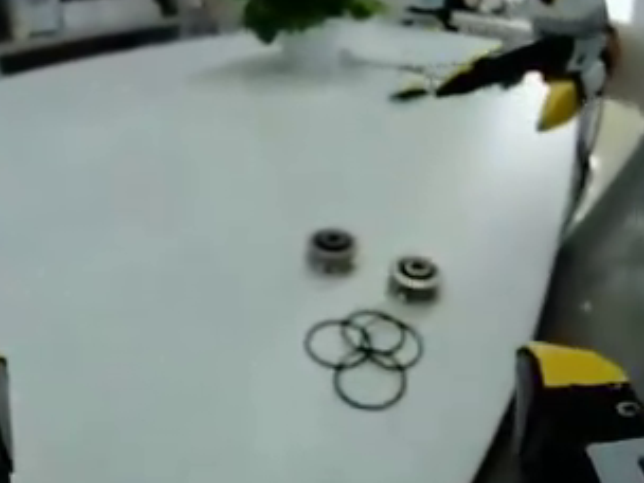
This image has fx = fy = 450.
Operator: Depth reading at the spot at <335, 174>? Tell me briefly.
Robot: The depth of the spot at <335, 174> is 51.5 cm.
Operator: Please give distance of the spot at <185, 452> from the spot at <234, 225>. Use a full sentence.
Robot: The spot at <185, 452> and the spot at <234, 225> are 23.2 cm apart.
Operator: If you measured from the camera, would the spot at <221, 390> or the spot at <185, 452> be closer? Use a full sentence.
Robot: Of the spot at <221, 390> and the spot at <185, 452>, the lower depth value goes to the spot at <185, 452>.
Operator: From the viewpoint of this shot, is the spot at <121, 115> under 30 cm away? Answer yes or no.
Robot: No.
